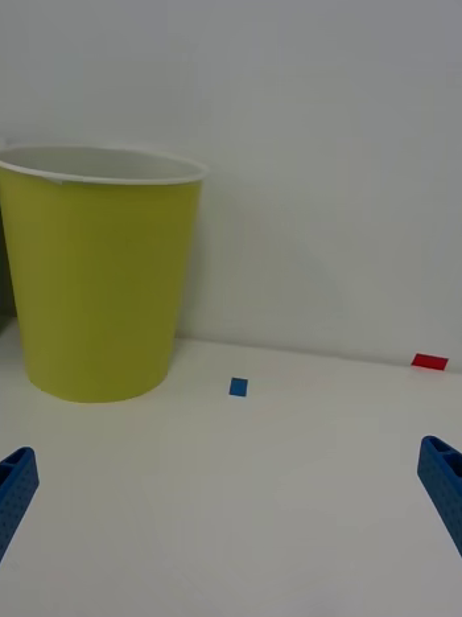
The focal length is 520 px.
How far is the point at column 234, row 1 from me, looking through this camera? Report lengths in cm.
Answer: 53.4 cm, roughly.
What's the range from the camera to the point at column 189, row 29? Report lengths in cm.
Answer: Roughly 54.7 cm.
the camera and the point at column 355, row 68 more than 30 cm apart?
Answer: yes
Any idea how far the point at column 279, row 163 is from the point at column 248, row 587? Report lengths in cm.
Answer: Looks like 43.7 cm.
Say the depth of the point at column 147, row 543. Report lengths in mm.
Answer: Maybe 374 mm.
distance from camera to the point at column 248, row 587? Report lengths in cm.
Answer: 35.1 cm.
